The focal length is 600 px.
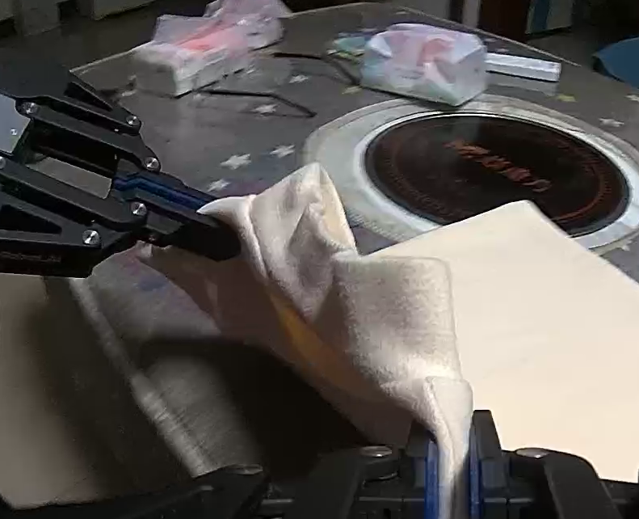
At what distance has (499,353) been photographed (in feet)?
1.037

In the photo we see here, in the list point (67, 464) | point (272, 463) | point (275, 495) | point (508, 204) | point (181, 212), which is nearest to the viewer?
point (275, 495)

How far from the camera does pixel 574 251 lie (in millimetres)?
396

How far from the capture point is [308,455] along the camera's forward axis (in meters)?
0.276

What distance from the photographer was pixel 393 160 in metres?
0.529

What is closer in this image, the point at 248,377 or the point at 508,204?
the point at 248,377

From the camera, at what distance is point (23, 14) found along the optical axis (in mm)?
3622

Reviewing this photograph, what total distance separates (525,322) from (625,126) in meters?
0.381

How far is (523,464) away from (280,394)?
223 mm

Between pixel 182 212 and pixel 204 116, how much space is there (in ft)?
1.300

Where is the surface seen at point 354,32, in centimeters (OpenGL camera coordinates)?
(4.1, 34.0, -85.0)

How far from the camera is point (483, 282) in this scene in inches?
14.60

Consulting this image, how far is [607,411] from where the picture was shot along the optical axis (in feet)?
0.904

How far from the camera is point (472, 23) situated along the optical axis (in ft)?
8.408

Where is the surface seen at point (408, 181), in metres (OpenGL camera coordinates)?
(0.074, 0.066, -0.495)

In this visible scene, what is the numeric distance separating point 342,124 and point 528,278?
28.8cm

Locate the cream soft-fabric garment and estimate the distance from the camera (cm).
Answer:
(572, 318), 33.7 cm

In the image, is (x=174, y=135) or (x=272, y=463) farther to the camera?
(x=174, y=135)

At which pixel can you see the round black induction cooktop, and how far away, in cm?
(499, 173), 50.3 cm
